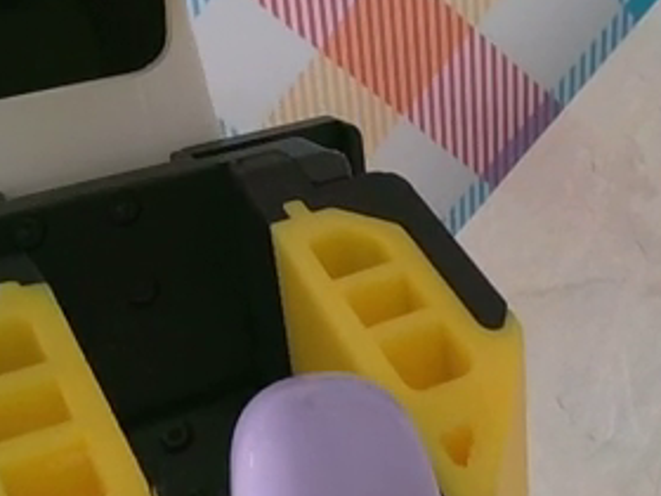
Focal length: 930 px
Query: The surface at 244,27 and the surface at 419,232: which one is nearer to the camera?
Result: The surface at 419,232.
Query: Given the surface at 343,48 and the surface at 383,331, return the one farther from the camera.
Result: The surface at 343,48.
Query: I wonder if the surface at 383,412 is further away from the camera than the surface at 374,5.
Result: No.
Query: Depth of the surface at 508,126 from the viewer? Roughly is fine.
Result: 77 centimeters.
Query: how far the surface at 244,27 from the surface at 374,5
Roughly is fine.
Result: 10 centimeters.
